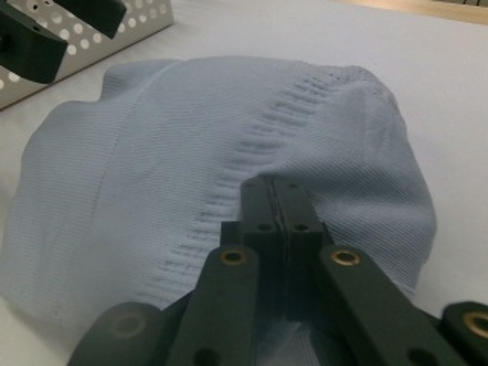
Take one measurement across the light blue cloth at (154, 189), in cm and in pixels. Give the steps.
Physical size ≈ 18.1 cm
Edge pixels: (12, 206), (413, 161)
Size in the image = √((413 − 12)² + (206 − 161)²) = 404 px
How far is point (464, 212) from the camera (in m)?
0.170
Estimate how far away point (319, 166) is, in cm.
10.9
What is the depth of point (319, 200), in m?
0.111
